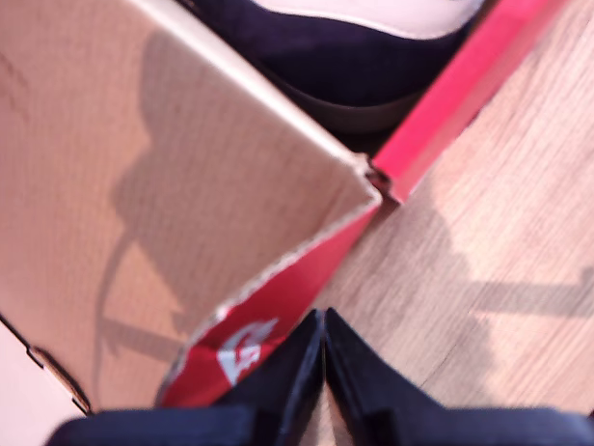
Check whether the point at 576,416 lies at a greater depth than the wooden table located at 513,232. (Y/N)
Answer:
N
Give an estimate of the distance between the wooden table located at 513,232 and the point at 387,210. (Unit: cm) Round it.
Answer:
approximately 5 cm
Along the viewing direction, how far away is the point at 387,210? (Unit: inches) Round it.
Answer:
approximately 8 in
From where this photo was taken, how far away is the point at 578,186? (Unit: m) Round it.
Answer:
approximately 0.17 m
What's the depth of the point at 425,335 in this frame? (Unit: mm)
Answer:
approximately 188 mm
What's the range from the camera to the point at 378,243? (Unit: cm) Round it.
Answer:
approximately 19 cm
